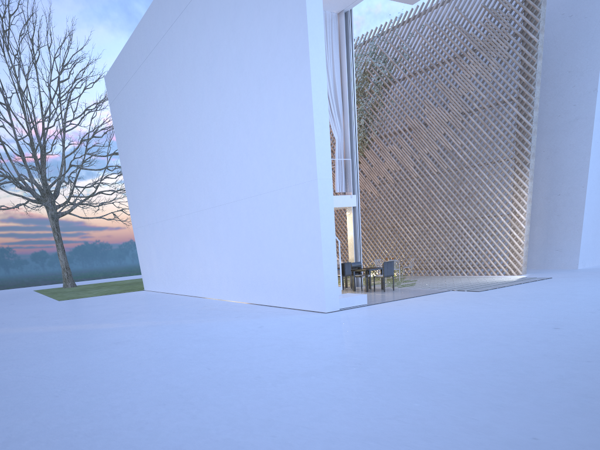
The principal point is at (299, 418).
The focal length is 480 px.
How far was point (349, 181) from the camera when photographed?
7.44 metres

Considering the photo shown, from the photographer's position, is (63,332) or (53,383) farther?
(63,332)

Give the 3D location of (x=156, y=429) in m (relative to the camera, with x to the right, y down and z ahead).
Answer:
(-0.70, 0.05, 2.35)

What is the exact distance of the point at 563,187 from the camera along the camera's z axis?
25.1ft

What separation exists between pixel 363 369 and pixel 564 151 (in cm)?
696

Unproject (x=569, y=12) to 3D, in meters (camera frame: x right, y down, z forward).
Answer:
(3.90, -5.90, 6.99)

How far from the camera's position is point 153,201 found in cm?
949

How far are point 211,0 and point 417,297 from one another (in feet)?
14.4

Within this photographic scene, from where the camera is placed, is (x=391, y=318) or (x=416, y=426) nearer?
(x=416, y=426)

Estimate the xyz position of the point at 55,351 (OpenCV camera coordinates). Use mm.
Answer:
(-2348, -645, 4638)

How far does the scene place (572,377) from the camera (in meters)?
2.56

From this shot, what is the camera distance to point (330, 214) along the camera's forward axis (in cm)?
522

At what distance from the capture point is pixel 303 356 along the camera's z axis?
140 inches

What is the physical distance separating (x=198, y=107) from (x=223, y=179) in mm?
1131

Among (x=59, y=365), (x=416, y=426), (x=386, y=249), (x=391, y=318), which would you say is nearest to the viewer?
(x=416, y=426)

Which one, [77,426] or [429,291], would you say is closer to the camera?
[77,426]

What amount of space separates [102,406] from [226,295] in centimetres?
527

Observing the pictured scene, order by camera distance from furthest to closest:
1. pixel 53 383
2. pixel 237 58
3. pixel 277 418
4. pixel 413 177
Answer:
1. pixel 413 177
2. pixel 237 58
3. pixel 53 383
4. pixel 277 418

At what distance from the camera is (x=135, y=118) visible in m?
9.20

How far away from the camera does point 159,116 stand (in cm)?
819

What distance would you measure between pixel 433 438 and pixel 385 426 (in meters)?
0.24

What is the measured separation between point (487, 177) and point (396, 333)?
16.8 feet

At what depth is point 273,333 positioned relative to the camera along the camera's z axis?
4.57 metres
